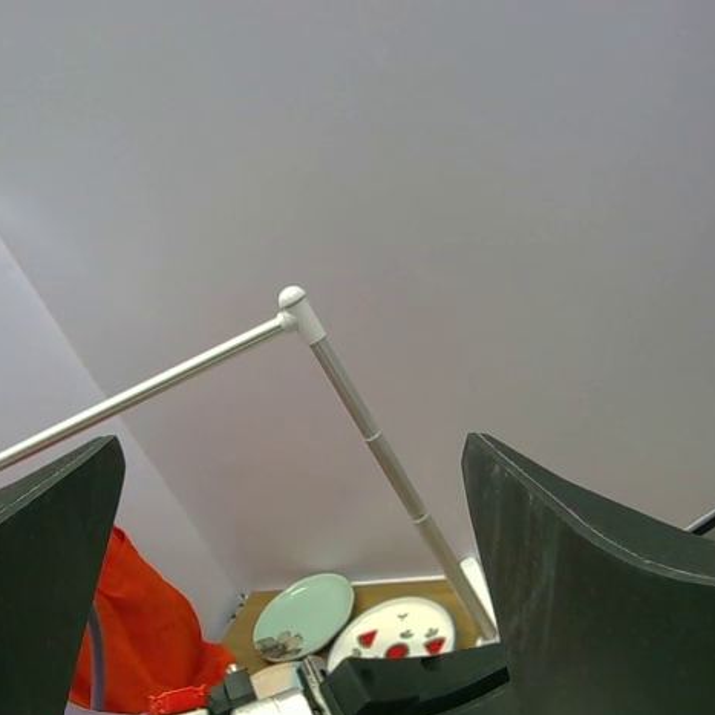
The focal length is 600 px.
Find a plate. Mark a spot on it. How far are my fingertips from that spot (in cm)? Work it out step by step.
Where the fingertips would meet: at (288, 450), depth ≈ 14.9 cm
Plate: at (306, 613), depth ≈ 107.0 cm
Forward = object depth − fingertip depth = 107.0 − 14.9 = 92.1 cm
Right of the fingertips ≈ -0.5 cm
Down from the fingertips ≈ 41.3 cm
Straight-line distance = √(forward² + right² + down²) = √(92.1² + (-0.5)² + 41.3²) = 100.9 cm
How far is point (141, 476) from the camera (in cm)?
114.3
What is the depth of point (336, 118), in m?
0.727
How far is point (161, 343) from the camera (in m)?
1.015
